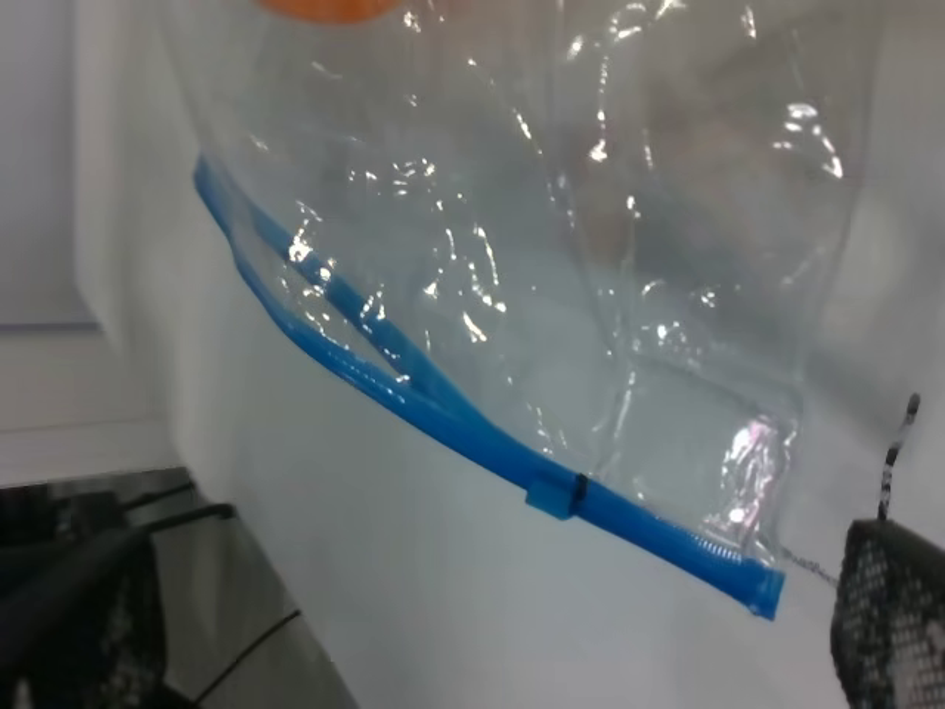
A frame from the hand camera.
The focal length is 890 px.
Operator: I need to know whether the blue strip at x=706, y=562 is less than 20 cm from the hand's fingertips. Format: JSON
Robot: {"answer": true}
